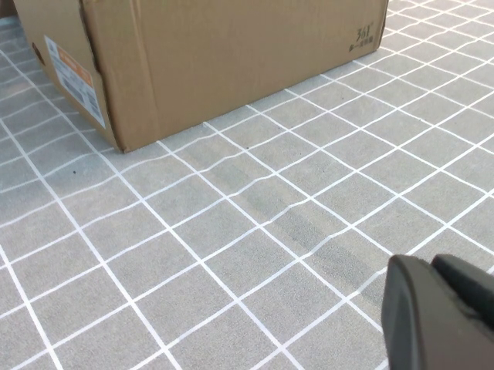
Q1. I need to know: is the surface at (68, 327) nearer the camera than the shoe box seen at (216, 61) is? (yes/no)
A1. yes

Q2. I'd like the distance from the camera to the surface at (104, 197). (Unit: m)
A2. 0.346 m

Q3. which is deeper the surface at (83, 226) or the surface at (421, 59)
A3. the surface at (421, 59)

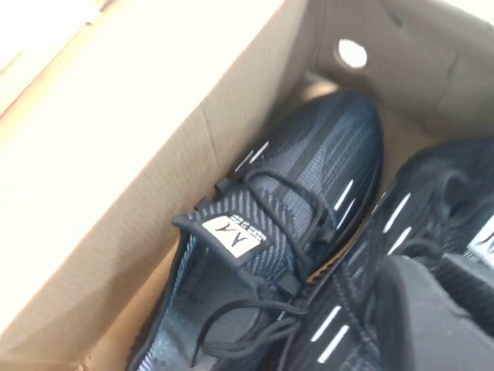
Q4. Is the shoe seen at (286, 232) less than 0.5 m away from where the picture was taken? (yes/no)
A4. yes

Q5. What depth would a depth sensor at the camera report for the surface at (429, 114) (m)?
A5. 0.350 m

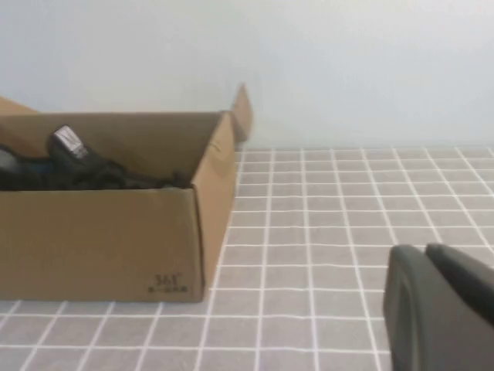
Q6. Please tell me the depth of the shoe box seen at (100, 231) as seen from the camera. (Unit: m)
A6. 0.415 m

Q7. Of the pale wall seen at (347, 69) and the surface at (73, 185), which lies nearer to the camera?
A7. the surface at (73, 185)

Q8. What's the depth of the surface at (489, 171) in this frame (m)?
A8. 0.661 m

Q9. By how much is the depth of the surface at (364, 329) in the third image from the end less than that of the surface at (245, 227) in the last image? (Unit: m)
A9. 0.309 m

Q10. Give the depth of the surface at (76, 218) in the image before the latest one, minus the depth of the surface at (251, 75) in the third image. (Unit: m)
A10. -0.473 m

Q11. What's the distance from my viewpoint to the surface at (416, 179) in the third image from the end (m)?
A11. 0.346 m

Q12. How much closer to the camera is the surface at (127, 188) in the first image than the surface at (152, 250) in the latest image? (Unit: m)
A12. 0.067 m

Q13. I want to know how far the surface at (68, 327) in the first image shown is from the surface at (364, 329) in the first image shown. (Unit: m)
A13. 0.162 m

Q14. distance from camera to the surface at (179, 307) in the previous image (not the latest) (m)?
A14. 0.273 m

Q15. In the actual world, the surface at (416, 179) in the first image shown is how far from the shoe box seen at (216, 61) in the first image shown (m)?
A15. 0.188 m

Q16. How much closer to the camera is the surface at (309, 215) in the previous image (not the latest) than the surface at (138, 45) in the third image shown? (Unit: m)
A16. 0.422 m

